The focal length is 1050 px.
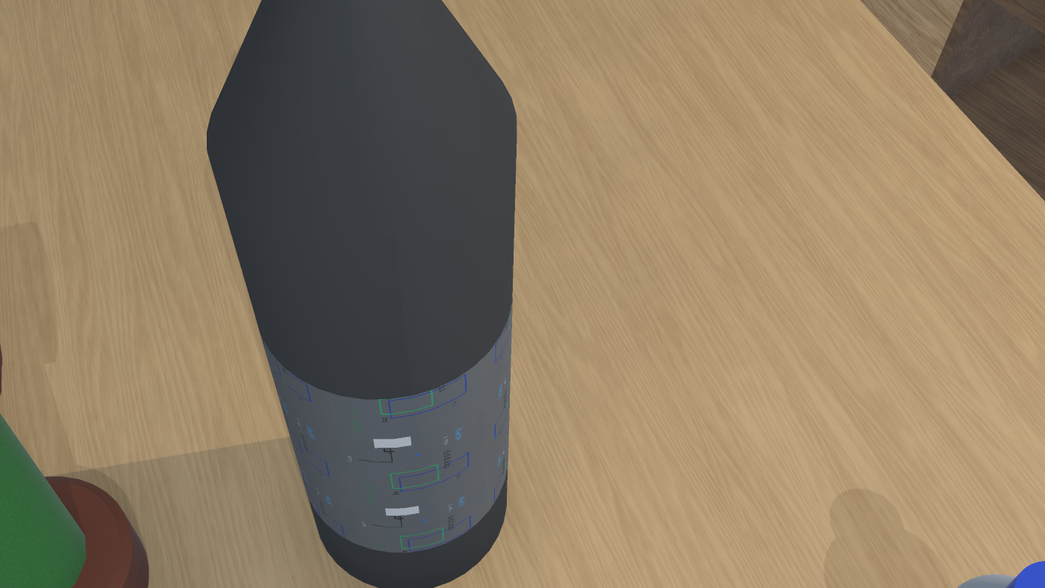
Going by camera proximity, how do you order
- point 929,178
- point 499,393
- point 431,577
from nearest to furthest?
point 499,393 < point 431,577 < point 929,178

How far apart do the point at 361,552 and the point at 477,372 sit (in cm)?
12.7

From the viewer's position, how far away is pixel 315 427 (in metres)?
0.36

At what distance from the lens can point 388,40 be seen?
0.842ft

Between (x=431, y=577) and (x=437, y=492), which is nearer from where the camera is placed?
(x=437, y=492)

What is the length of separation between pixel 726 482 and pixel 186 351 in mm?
274

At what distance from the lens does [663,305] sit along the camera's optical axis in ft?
1.83

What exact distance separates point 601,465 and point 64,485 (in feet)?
0.78

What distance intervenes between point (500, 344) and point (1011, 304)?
1.115 ft

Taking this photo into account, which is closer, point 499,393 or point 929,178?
point 499,393

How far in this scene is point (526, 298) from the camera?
0.56 meters

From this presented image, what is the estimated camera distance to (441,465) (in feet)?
1.24

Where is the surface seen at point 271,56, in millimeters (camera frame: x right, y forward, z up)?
(-62, 262, 59)

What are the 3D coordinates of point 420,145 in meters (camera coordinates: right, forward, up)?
(-0.026, 0.270, 0.038)

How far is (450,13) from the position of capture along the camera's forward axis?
28.2 centimetres

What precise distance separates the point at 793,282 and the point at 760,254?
25mm

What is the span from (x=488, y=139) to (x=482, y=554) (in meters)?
0.24

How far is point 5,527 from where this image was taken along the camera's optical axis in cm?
36.8

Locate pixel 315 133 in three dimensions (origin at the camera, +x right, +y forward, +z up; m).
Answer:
(-0.052, 0.263, 0.040)

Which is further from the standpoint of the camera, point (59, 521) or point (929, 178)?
point (929, 178)

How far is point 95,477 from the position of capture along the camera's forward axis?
1.599 ft

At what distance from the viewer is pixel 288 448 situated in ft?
1.64

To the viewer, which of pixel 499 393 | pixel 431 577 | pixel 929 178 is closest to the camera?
pixel 499 393
